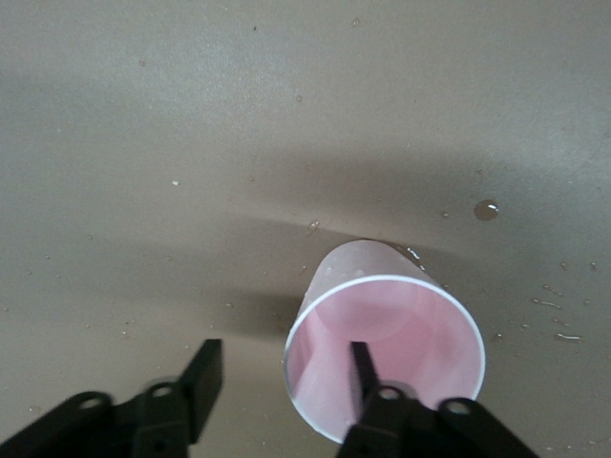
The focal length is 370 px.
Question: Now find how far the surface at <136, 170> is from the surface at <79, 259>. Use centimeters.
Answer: 6.8

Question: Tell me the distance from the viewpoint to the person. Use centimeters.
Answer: No person in view.

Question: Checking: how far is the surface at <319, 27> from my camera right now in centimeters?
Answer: 18.4

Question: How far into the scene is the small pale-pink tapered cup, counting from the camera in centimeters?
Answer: 22.0

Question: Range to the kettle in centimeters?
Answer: Not found.

